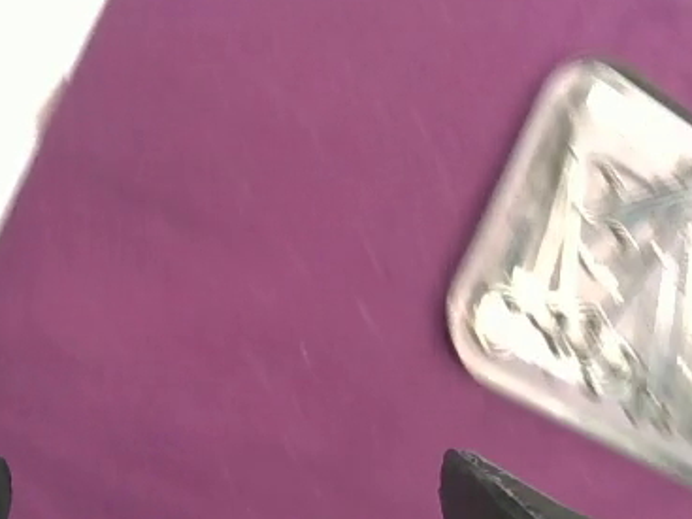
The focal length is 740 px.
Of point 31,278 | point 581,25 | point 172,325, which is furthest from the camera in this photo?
point 581,25

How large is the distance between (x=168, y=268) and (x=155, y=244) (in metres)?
0.012

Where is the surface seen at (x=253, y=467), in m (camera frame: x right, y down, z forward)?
(-0.042, 0.094, 0.324)

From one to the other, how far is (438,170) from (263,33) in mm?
101

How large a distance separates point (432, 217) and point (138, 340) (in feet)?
0.481

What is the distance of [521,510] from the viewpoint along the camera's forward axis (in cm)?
10.8

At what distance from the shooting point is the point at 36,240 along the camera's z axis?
0.290 meters

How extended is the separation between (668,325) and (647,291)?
24mm

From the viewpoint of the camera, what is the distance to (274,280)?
32.6cm

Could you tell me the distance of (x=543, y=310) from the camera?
1.230ft

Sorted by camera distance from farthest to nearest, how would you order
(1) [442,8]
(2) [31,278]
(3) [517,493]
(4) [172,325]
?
1. (1) [442,8]
2. (4) [172,325]
3. (2) [31,278]
4. (3) [517,493]

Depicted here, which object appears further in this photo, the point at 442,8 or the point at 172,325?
the point at 442,8

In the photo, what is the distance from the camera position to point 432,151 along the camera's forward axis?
352 mm

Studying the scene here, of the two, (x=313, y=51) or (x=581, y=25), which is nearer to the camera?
(x=313, y=51)

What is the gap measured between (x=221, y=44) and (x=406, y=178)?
10.1 cm

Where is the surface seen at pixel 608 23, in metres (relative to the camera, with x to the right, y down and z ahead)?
(0.126, -0.113, 0.385)

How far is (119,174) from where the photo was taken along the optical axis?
302mm

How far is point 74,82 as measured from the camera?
0.967ft

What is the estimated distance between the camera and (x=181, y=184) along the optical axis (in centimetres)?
31.1

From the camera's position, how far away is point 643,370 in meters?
0.400

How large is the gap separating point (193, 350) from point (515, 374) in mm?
162

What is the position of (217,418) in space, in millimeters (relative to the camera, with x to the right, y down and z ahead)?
(-57, 70, 318)

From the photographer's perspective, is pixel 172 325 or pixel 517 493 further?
pixel 172 325
